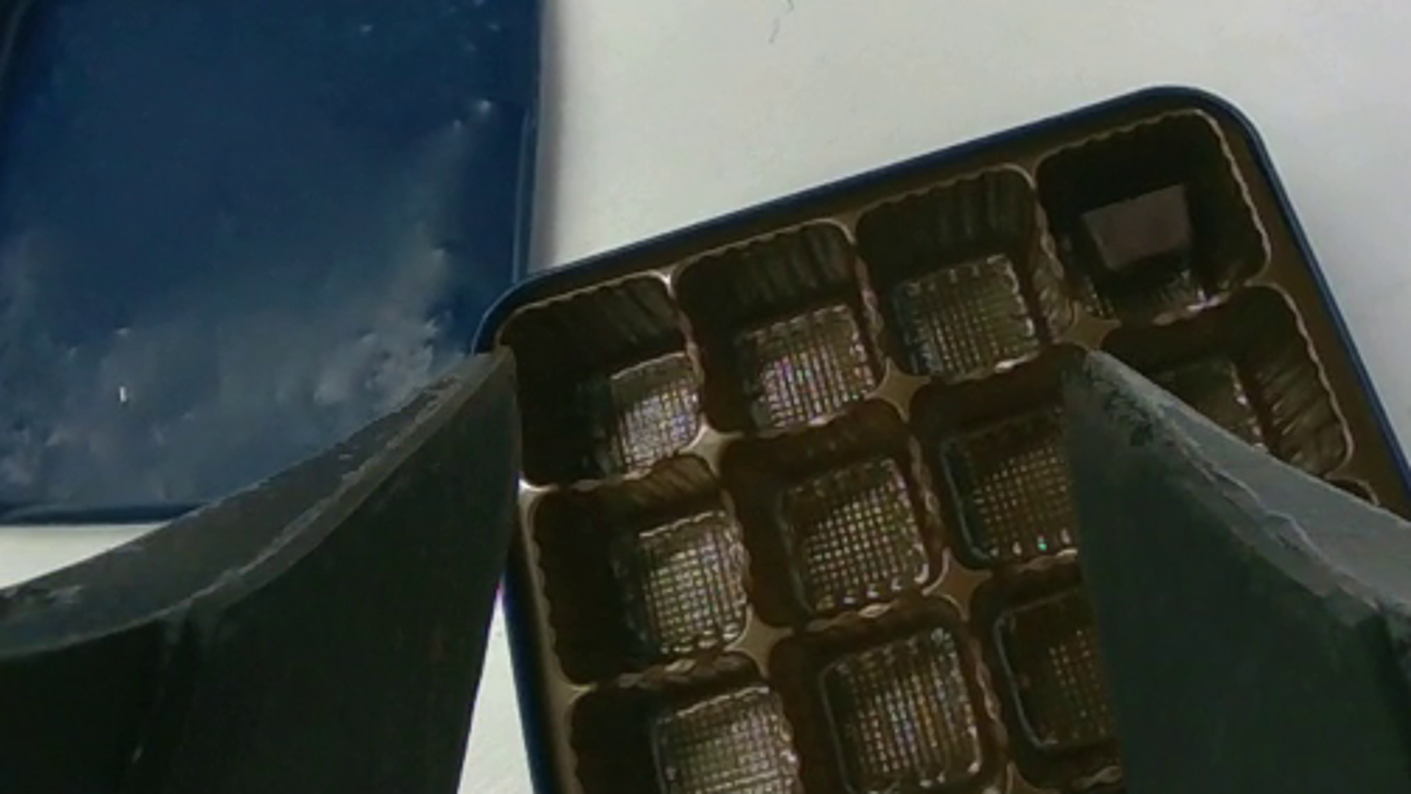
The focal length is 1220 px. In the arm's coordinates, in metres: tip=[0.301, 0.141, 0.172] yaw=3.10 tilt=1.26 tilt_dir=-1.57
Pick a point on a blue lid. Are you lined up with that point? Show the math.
Blue lid: pixel (231, 220)
Where the gripper would land, going straight down: (861, 518)
Gap right in the picture ≈ -0.188 m
Gap up in the picture ≈ 0.095 m
Picture right, in the arm's axes = (cos(yaw), sin(yaw)) = (cos(3.10), sin(3.10)) = (-0.999, 0.042)
Picture up, in the arm's axes = (-sin(yaw), cos(yaw)) = (-0.042, -0.999)
Move = gap right * picture right + gap up * picture up = -0.188 * (-0.999, 0.042) + 0.095 * (-0.042, -0.999) = (0.184, -0.103) m
Target = tip + move = (0.301, 0.141) + (0.184, -0.103) = (0.485, 0.038) m
Length of the move = sqrt(0.184^2 + (-0.103)^2) = 0.211 m
Lined up (within 0.02 m)? 0.211 >= 0.02, so no
